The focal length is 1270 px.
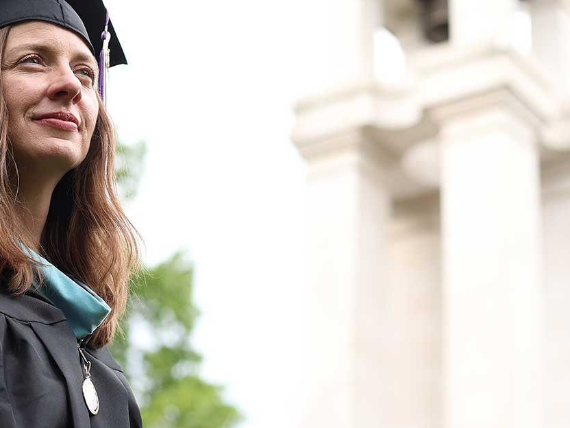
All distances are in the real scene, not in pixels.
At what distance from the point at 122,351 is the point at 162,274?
1.77 m

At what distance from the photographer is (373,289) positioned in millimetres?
11486

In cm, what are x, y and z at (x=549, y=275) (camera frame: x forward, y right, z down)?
(1184, 244, 56)

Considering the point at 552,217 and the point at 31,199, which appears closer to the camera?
the point at 31,199

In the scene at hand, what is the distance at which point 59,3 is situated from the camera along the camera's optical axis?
2.61 meters

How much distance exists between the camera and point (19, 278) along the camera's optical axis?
2.17 meters

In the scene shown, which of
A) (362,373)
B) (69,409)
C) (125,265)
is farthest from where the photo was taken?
(362,373)

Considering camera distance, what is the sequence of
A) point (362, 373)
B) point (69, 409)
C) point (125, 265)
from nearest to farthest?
point (69, 409) → point (125, 265) → point (362, 373)

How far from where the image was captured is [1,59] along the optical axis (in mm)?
2415

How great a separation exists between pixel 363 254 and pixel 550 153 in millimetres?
2118

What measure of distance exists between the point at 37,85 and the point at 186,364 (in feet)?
52.6

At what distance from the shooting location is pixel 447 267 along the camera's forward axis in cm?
1094

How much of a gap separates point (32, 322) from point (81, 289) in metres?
0.16

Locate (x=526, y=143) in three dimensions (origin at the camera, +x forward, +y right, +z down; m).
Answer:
(11.26, 2.14, -0.62)

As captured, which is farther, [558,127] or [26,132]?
[558,127]

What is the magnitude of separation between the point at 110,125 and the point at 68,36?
0.22m

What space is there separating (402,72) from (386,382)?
3199 millimetres

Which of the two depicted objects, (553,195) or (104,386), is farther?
(553,195)

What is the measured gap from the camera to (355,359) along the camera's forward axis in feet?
36.3

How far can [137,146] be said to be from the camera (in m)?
18.0

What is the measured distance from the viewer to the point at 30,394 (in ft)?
6.82

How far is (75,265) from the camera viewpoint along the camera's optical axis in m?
2.58

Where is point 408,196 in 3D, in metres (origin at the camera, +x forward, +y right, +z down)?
(12.71, 1.23, -0.18)
